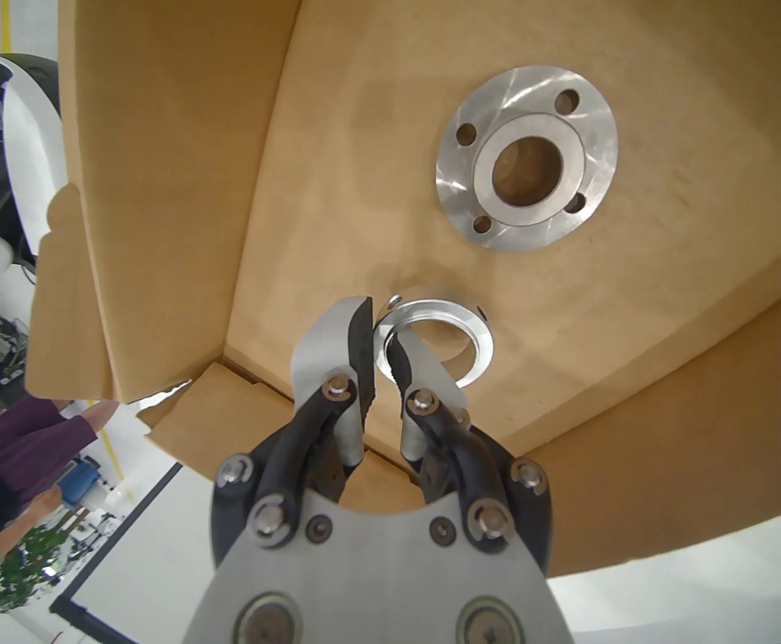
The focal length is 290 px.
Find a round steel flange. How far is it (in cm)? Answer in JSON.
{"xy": [505, 117], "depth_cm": 8.5}
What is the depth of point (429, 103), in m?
0.097
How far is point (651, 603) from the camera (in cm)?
24.4
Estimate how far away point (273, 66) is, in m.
0.101
